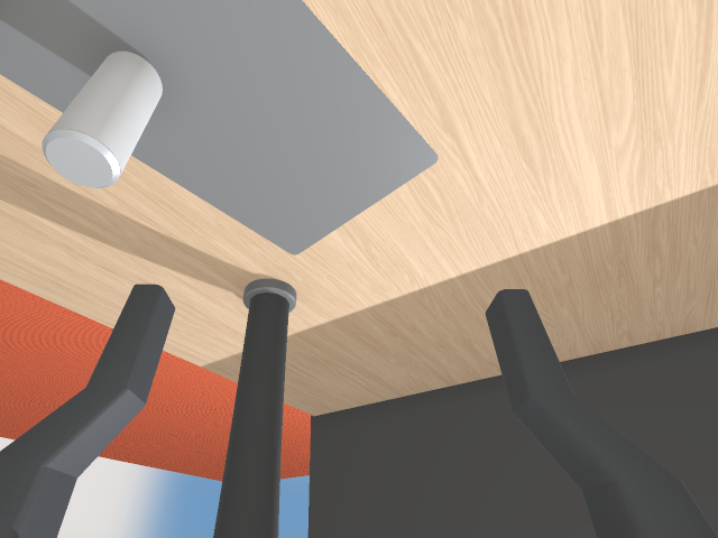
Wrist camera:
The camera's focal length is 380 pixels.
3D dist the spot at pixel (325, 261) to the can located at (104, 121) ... 36.0 cm.
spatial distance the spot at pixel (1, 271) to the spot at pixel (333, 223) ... 54.1 cm.
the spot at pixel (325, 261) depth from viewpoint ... 59.0 cm.
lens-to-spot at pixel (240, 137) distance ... 41.2 cm.
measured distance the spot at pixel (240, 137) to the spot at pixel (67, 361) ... 248.9 cm.
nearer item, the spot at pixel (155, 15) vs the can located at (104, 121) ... The can located at (104, 121).
